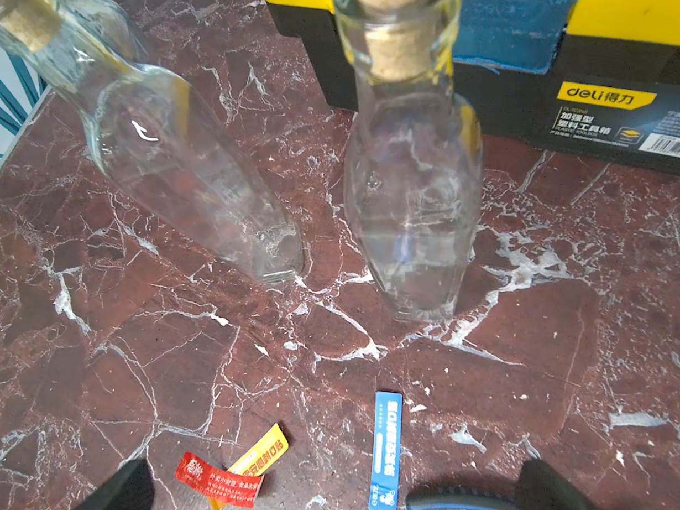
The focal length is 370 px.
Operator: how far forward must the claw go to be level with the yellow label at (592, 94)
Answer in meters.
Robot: 0.218m
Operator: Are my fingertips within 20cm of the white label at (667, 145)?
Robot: no
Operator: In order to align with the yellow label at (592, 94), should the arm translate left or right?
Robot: right
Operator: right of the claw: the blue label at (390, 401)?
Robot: yes
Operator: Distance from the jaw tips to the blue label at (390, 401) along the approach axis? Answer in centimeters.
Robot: 16.1cm
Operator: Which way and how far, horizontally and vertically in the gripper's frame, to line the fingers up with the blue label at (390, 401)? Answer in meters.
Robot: right 0.046m, down 0.136m
